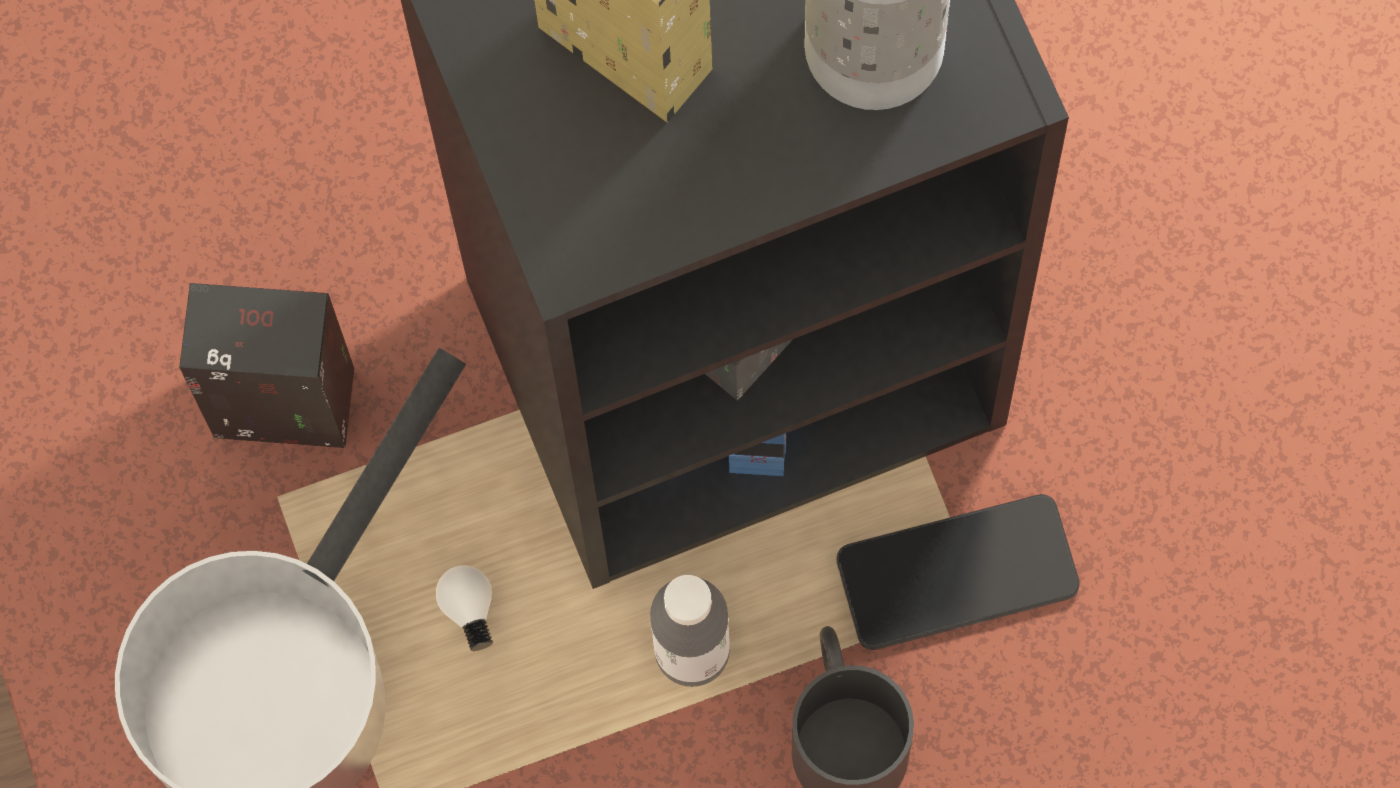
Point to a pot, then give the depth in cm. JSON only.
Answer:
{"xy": [269, 649], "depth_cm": 266.7}

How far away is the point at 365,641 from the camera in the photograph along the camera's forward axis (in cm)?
261.6

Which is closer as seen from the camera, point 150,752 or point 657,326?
point 657,326

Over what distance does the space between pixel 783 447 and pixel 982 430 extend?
146mm

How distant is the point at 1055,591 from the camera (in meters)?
2.664

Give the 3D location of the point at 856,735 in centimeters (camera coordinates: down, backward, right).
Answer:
(22.8, -264.4, 10.5)

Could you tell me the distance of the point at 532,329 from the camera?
2.230 meters

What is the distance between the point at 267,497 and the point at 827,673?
417 mm

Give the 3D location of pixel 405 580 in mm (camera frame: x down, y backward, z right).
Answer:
(127, -2683, -200)

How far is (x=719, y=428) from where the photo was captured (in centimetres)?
249.4

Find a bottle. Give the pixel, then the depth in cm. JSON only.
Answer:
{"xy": [690, 631], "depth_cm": 254.1}

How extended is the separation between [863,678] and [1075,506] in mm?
212

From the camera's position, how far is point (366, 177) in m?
2.768

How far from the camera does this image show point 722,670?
265.8 cm

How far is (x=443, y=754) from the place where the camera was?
2648 mm

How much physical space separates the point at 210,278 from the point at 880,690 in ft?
1.822

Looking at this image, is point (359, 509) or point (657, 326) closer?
point (657, 326)

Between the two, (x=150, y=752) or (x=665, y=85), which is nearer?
(x=665, y=85)

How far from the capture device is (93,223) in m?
2.762
